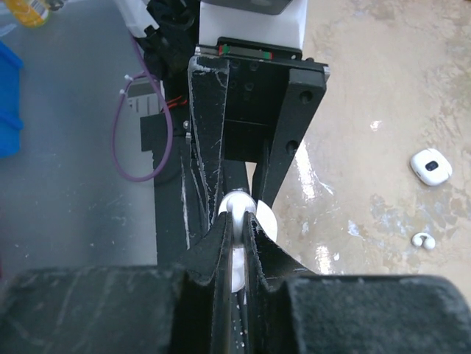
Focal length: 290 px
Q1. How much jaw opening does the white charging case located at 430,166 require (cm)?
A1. 4.6

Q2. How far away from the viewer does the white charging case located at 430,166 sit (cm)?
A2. 41.6

